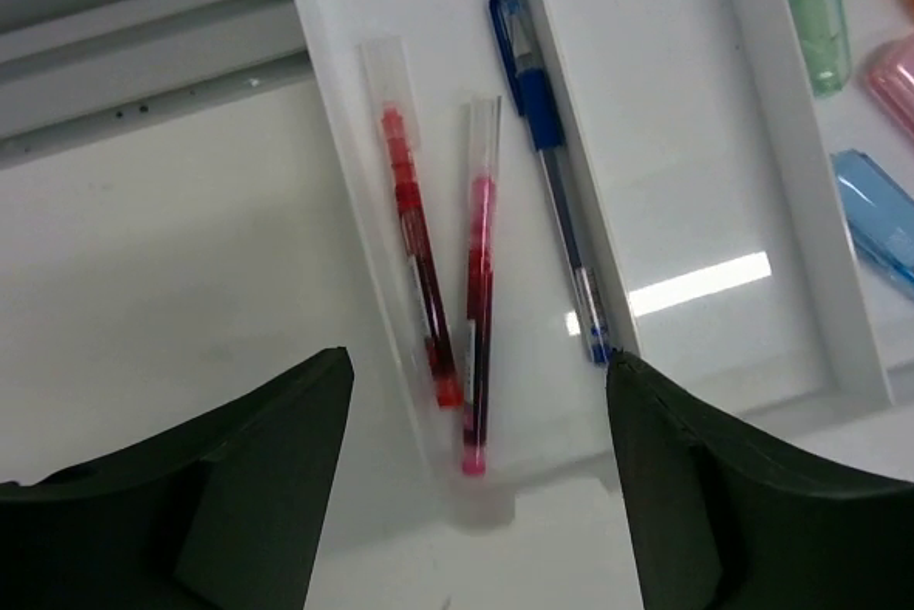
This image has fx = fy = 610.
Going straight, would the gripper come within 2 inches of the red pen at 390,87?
yes
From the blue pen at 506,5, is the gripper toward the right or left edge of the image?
left
